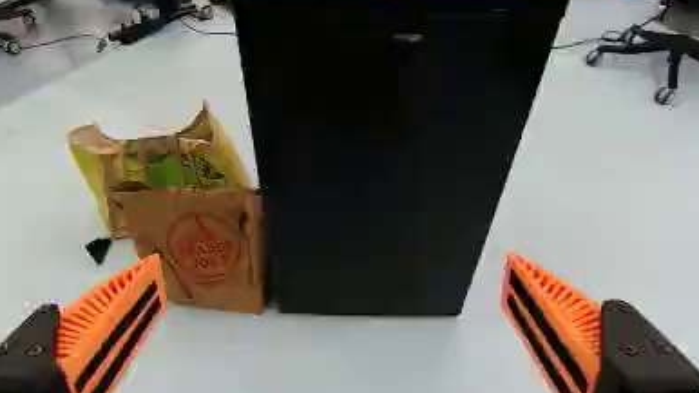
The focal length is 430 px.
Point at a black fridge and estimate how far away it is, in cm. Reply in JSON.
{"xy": [393, 44], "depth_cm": 60.8}
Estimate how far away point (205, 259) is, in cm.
102.5
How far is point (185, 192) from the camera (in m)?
0.97
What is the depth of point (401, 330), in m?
1.02
